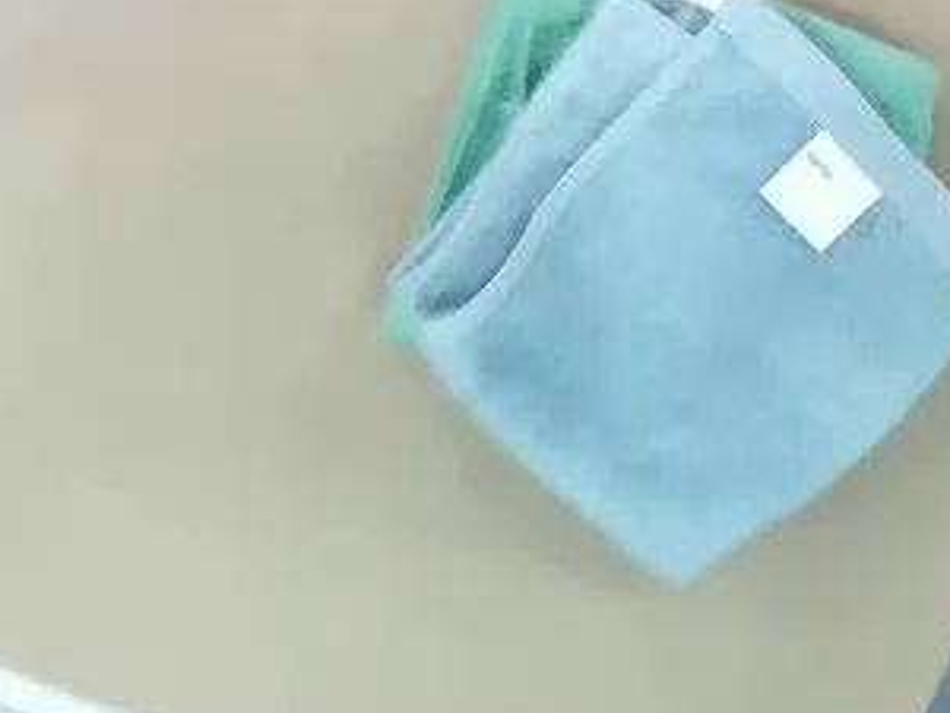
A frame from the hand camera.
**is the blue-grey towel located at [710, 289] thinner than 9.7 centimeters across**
No

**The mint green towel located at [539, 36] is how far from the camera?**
40.0 centimeters

